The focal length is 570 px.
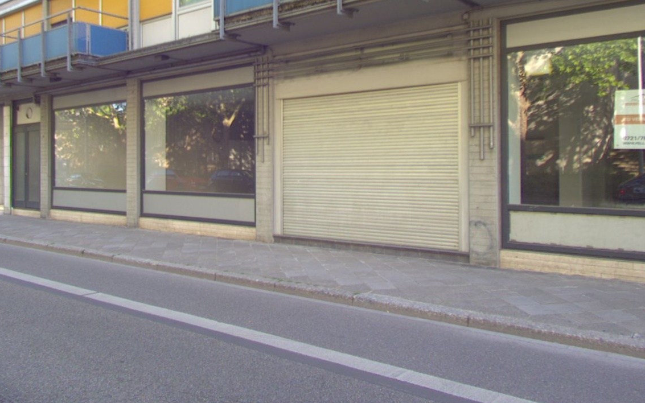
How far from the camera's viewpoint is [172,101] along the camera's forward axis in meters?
13.0

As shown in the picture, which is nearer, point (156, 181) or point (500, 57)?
point (500, 57)

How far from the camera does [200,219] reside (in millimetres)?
11565

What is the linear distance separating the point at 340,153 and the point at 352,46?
5.70 ft

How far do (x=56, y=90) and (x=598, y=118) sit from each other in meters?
13.6

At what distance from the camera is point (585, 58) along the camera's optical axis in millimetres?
9016

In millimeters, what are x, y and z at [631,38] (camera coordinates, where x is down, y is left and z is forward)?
(-1990, -3806, 7532)

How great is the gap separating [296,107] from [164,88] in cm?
369

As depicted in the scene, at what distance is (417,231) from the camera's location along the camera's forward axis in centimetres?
899

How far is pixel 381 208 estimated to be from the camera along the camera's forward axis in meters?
9.30

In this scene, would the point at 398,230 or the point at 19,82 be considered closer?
the point at 398,230

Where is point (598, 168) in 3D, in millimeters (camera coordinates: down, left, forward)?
(-800, -6517, 14584)

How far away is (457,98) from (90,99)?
9428 millimetres

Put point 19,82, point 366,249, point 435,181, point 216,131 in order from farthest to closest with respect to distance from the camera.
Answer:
point 216,131 → point 19,82 → point 366,249 → point 435,181

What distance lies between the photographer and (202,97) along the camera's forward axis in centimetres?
1235

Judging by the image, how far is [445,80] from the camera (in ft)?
28.1

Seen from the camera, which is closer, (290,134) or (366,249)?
(366,249)

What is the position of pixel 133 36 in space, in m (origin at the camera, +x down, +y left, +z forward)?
(-3.70, 4.34, 12.46)

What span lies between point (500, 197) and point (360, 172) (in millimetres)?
2264

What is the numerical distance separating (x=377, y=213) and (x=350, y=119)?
5.15ft

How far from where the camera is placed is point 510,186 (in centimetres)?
829

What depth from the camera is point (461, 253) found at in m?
8.55

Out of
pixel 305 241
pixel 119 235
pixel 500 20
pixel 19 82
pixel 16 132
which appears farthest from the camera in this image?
pixel 16 132
